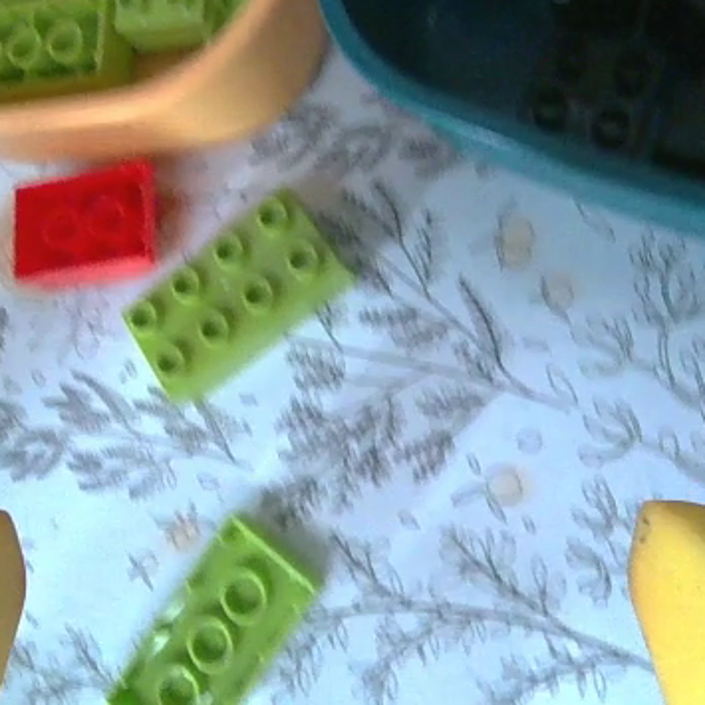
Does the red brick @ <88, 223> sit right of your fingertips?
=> no
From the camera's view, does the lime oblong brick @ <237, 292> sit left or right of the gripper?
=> left
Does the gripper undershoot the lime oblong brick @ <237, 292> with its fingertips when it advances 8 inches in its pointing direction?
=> no
